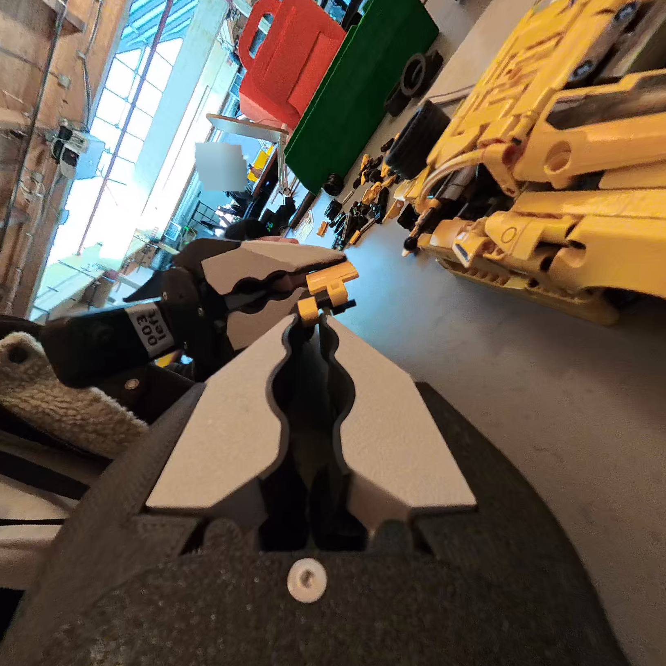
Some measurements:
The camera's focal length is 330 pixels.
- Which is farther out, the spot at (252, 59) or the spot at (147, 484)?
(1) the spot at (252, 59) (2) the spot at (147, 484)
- (1)
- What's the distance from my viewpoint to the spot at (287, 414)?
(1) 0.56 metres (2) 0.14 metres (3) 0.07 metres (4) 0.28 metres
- (4)
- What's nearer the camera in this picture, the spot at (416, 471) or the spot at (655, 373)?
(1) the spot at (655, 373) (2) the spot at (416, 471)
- (2)
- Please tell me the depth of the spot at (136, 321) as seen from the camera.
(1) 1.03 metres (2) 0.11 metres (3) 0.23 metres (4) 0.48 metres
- (3)
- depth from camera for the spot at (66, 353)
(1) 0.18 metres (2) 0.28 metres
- (1)
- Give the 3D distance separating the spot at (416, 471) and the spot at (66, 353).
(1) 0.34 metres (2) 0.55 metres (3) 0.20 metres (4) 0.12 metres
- (3)
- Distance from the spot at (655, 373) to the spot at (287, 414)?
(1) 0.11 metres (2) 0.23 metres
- (2)
